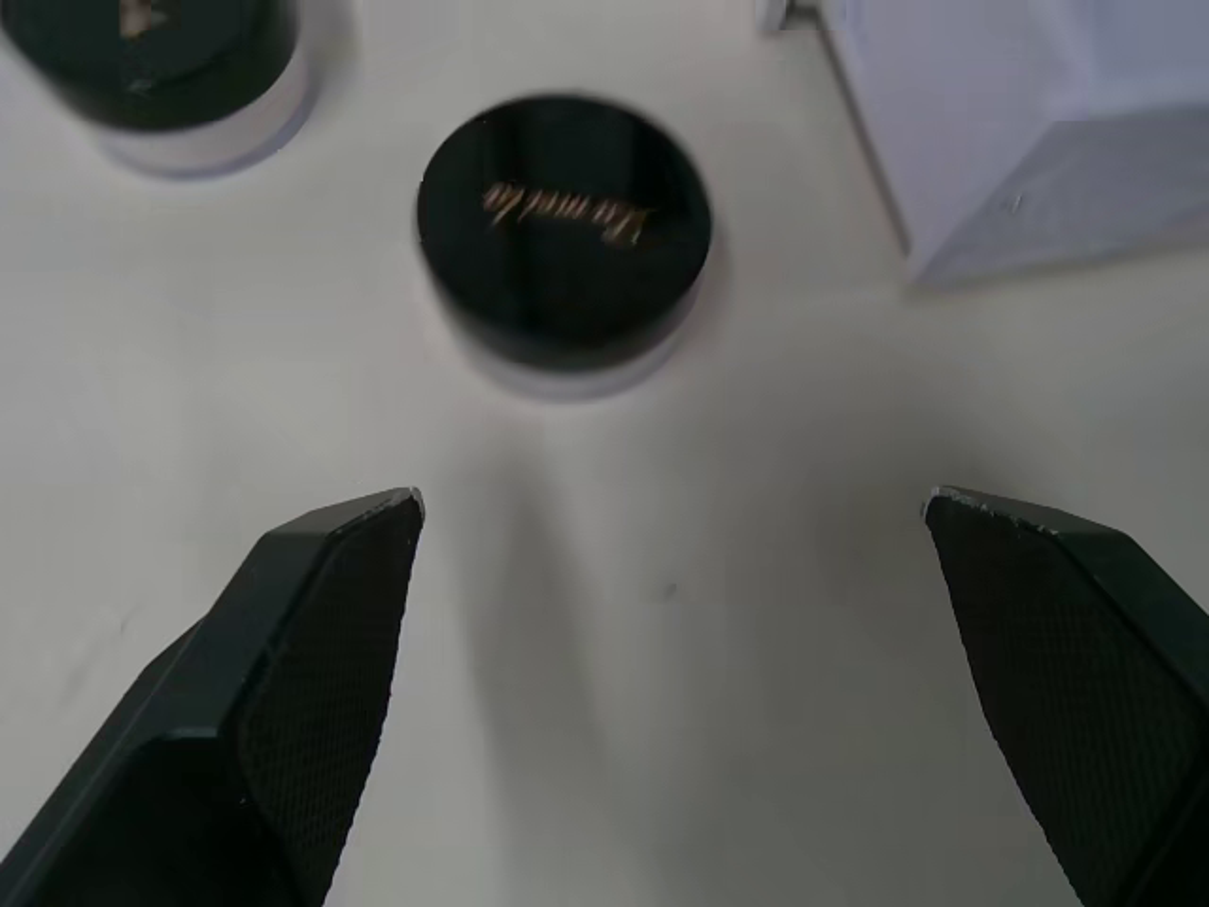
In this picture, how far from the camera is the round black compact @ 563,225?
It's 13.5 cm away.
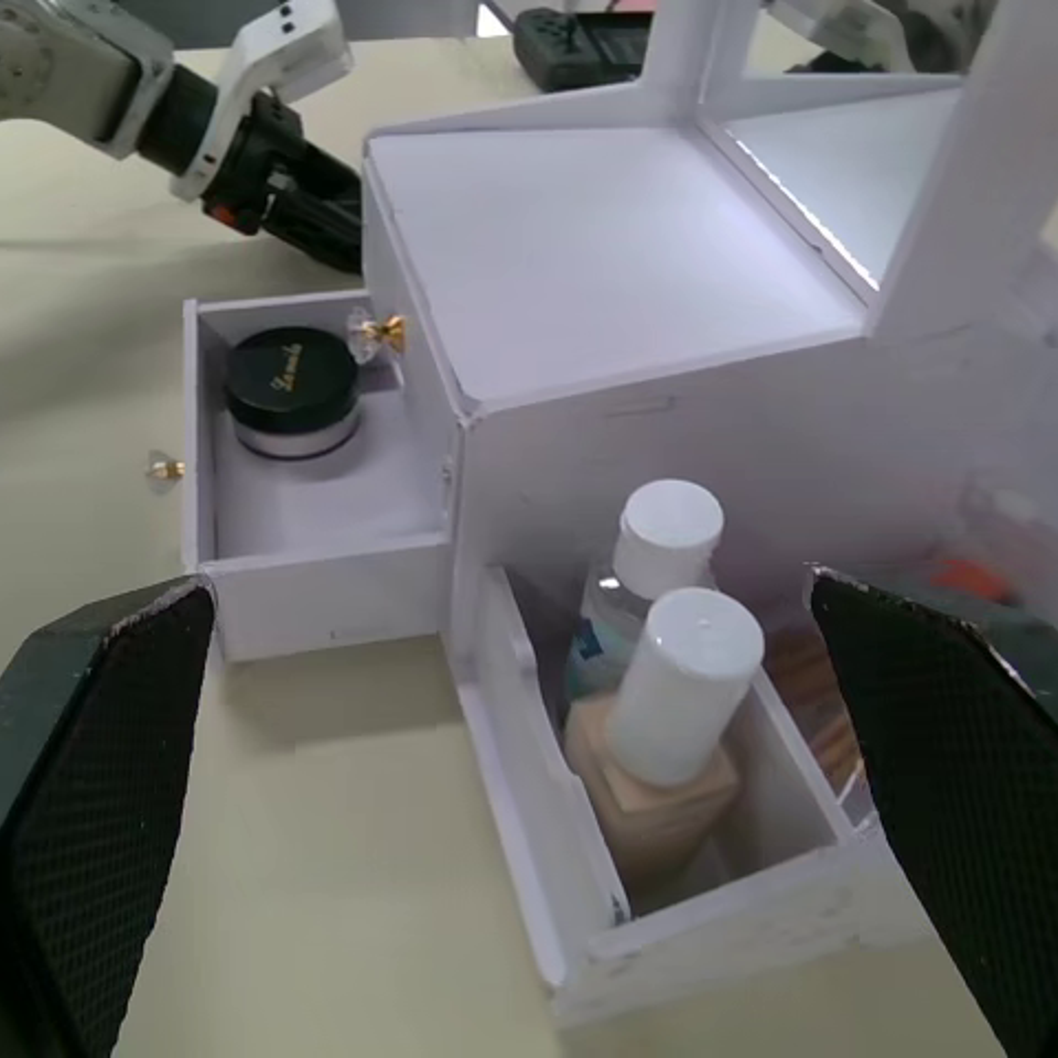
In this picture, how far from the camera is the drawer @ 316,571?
It's 27.2 cm away.
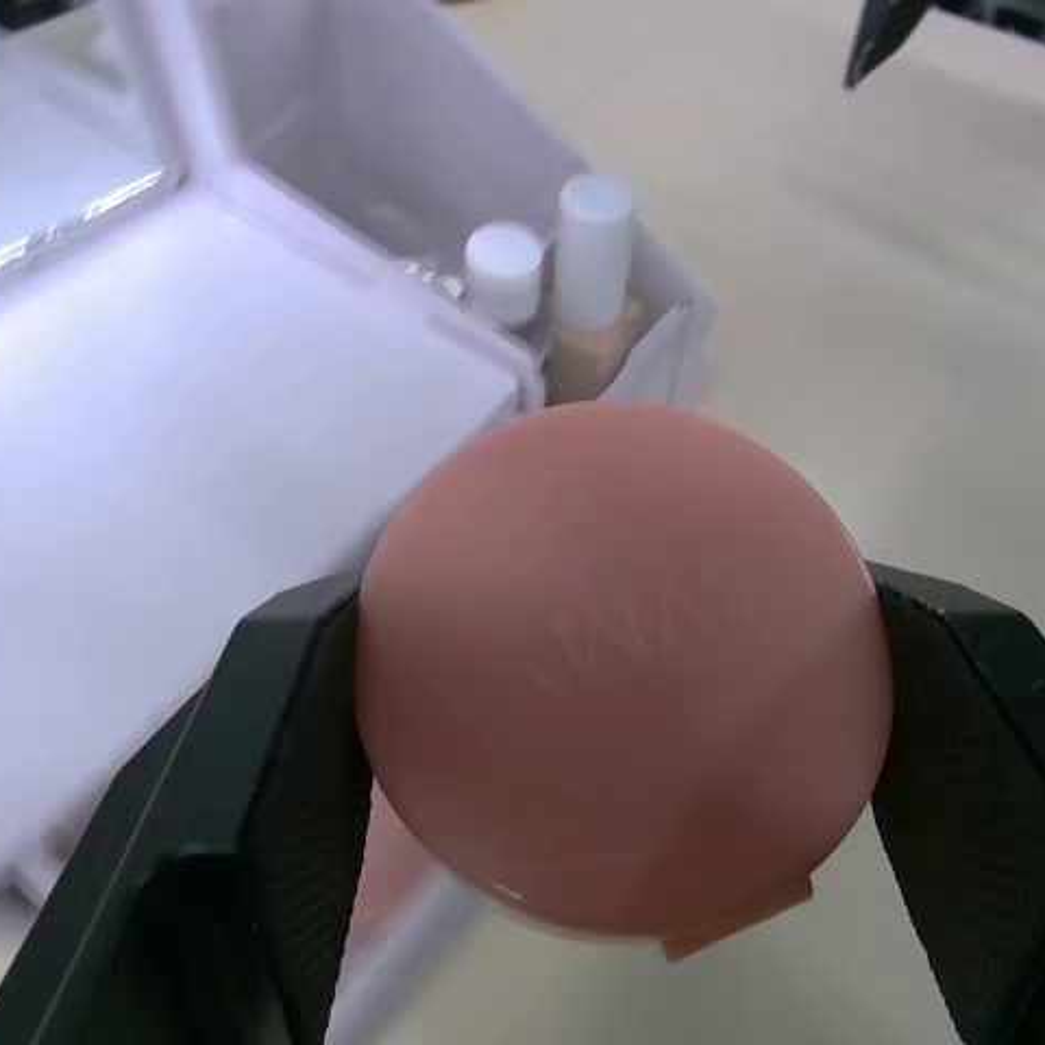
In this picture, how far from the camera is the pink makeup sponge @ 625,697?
It's 7.7 cm away.
